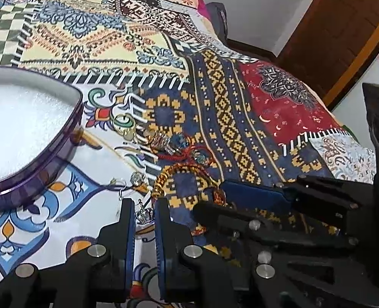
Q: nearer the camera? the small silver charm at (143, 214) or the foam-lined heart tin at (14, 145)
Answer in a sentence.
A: Measured from the camera, the closer of the small silver charm at (143, 214) and the foam-lined heart tin at (14, 145) is the foam-lined heart tin.
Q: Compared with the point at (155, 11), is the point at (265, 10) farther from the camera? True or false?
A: true
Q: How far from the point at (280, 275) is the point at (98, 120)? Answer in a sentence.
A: The point at (98, 120) and the point at (280, 275) are 6.6 inches apart.
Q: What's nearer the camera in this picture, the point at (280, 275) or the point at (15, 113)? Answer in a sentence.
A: Between the point at (280, 275) and the point at (15, 113), the lens is nearest to the point at (280, 275).
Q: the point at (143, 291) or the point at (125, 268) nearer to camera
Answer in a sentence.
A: Comparing the point at (143, 291) and the point at (125, 268), the smaller distance from the camera belongs to the point at (125, 268).
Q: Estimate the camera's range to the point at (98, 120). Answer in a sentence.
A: The image puts the point at (98, 120) at a depth of 7.0 inches.
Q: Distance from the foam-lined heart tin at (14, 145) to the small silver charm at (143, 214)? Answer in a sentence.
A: Measured point to point, the small silver charm at (143, 214) and the foam-lined heart tin at (14, 145) are 3.7 inches apart.
